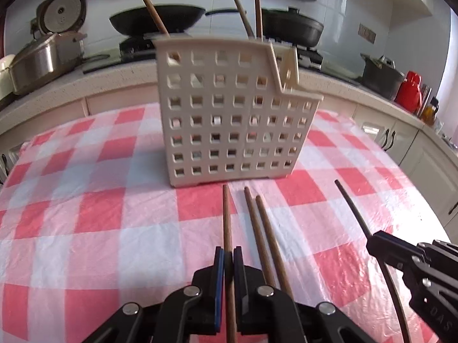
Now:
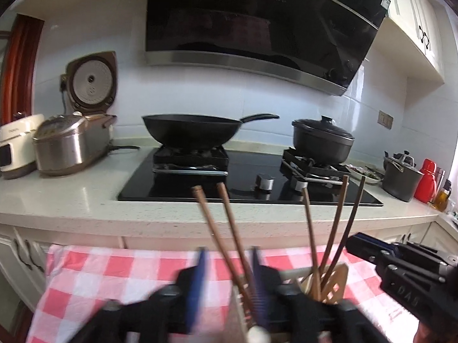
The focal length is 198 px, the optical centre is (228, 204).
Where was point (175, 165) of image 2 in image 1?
[140, 48]
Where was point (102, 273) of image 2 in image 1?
[63, 136]
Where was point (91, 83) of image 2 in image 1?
[61, 14]
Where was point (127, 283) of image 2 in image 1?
[85, 134]
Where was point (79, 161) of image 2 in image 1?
[51, 69]
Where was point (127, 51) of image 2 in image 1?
out of view
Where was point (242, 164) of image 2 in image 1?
hidden
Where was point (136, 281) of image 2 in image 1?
[93, 130]
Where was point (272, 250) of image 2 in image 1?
hidden
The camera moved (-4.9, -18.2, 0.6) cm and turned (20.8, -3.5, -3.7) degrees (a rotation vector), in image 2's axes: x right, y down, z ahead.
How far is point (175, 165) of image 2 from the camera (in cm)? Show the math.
In image 1: (140, 48)
Lens distortion: too large to triangulate
Depth ~ 53.4 cm
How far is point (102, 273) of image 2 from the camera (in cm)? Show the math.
In image 1: (63, 136)
Lens distortion: too large to triangulate
Depth ~ 31.5 cm
